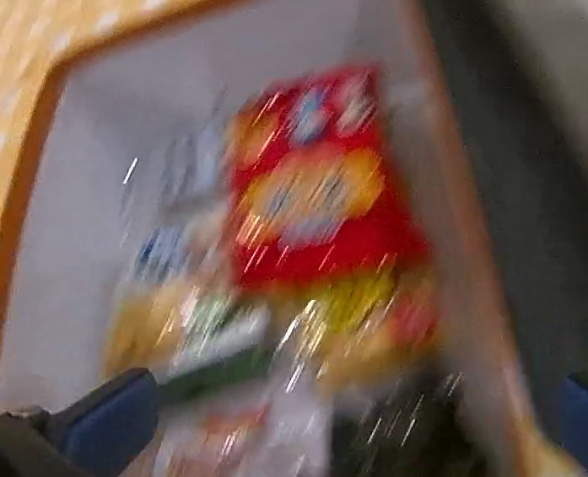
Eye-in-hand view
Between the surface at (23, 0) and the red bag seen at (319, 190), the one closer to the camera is the red bag seen at (319, 190).
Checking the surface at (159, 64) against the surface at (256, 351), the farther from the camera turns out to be the surface at (159, 64).
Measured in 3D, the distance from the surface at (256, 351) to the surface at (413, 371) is 7.8 cm.
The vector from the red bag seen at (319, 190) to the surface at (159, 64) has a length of 15.6 cm.
